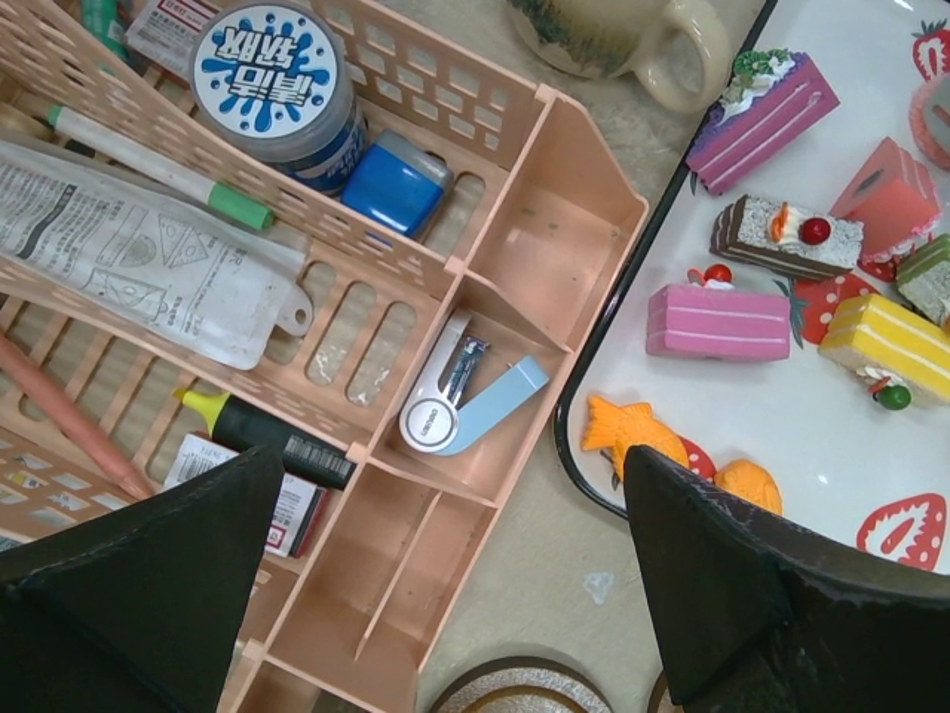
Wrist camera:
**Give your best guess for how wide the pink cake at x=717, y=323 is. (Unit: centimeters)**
3.4 cm

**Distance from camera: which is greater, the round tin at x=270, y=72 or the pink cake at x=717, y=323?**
the pink cake

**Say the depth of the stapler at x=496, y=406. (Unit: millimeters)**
257 mm

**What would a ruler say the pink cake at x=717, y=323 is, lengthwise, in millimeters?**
70 mm

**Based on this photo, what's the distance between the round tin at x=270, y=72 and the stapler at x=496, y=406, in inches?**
6.7 in

